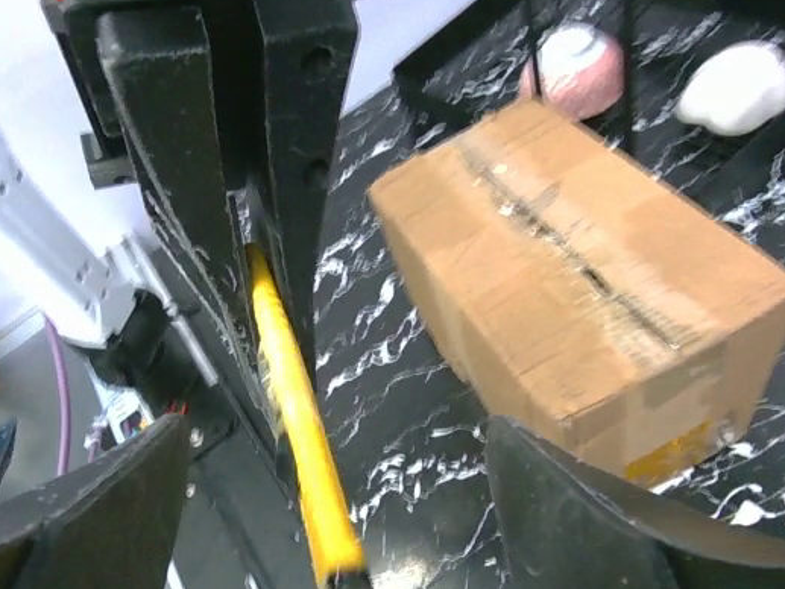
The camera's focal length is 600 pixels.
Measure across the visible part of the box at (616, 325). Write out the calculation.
Real span ≈ 30.2 cm
Edges: (394, 169), (749, 419)
Span in the image = √((749 − 394)² + (419 − 169)²) = 434 px
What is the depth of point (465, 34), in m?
0.77
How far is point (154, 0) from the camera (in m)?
0.12
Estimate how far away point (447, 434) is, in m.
0.52
